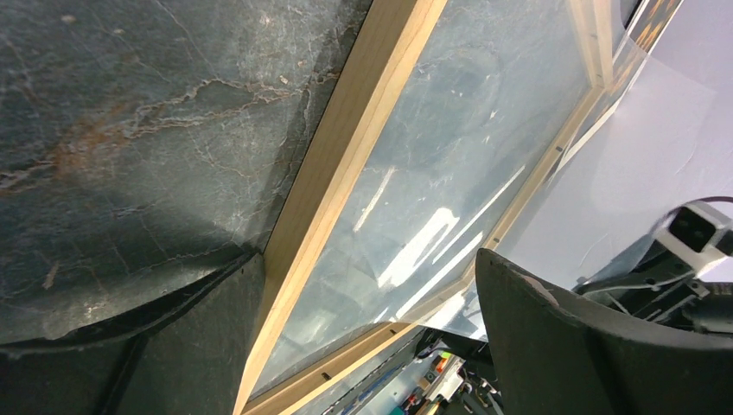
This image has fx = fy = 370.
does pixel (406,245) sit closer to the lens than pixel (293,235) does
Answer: No.
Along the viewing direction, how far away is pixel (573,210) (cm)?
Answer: 81.1
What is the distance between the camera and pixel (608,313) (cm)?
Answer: 8.4
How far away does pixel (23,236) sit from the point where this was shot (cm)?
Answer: 8.2
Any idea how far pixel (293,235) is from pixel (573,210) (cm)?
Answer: 81.6
